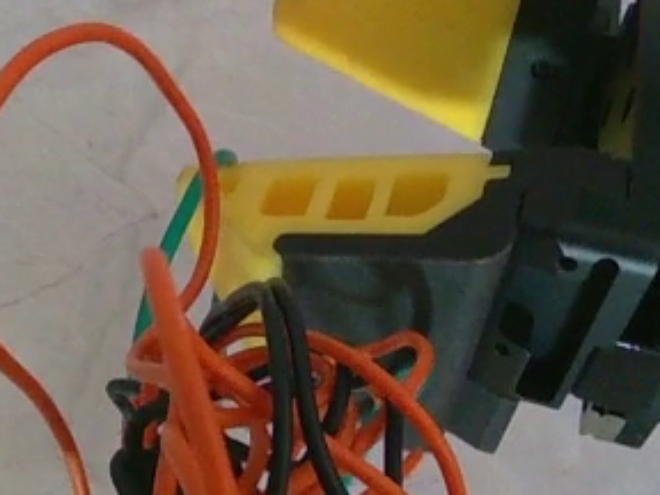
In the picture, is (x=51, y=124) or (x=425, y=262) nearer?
(x=425, y=262)

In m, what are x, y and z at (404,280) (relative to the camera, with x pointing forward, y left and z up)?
(0.145, -0.011, -0.005)

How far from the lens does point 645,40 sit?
0.554 feet

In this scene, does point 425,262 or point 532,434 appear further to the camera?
point 532,434

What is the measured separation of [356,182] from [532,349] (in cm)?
4.1

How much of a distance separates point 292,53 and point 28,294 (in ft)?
0.539

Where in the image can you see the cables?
[253,418]

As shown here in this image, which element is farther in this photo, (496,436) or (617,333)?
(496,436)

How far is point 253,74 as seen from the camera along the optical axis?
348 mm

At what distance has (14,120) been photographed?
0.883 ft

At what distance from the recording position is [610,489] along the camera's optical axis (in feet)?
1.328

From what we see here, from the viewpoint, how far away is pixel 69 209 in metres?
0.272

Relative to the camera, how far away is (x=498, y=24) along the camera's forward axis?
212 millimetres

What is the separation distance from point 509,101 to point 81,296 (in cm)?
13.3

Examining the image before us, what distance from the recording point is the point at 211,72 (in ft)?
1.095

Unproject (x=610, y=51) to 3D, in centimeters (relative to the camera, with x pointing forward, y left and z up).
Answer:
(21.0, -6.1, 4.3)

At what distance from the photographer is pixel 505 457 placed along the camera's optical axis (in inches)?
14.41

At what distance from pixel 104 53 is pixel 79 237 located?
0.233 feet
